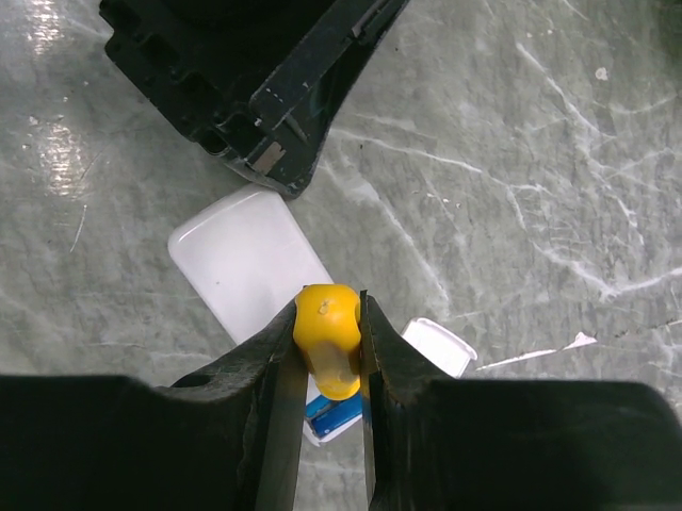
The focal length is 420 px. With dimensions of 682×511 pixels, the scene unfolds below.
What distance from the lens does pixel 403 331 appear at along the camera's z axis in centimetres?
23.7

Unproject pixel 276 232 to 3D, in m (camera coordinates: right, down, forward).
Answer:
(-0.034, -0.010, 0.198)

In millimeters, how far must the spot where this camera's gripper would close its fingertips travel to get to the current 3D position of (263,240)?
64

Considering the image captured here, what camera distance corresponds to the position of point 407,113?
0.742 feet

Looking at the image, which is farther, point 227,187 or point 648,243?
point 648,243

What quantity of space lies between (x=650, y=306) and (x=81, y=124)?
372mm

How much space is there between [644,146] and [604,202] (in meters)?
0.052

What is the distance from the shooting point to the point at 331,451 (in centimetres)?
5.5

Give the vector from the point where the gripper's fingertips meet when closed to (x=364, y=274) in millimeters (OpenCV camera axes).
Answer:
(14, -7, 78)

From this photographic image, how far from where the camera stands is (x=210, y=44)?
0.106 m

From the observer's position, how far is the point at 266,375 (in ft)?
0.266

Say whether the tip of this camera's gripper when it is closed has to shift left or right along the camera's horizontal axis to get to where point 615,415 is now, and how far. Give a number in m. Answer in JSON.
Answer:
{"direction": "right", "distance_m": 0.027}

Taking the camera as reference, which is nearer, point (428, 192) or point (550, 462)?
point (550, 462)

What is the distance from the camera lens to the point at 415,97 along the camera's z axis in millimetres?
227

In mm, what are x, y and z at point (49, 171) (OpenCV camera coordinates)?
(-127, -34, 176)

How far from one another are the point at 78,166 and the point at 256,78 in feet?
0.403

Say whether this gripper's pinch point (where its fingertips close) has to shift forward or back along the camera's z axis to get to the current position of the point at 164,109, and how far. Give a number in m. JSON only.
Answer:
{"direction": "back", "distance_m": 0.033}

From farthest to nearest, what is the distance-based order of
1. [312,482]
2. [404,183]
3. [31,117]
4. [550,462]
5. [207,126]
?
[404,183] → [31,117] → [207,126] → [312,482] → [550,462]

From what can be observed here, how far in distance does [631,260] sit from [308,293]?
0.273 metres

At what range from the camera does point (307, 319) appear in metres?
0.114

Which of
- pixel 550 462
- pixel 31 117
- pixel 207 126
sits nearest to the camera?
pixel 550 462

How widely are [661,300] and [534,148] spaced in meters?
0.164

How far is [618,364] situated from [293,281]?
0.824 feet

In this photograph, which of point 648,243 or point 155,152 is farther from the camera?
point 648,243

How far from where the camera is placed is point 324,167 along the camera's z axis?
8.43 inches

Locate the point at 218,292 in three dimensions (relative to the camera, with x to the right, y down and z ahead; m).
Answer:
(-0.061, 0.018, 0.195)

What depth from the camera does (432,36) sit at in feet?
0.743
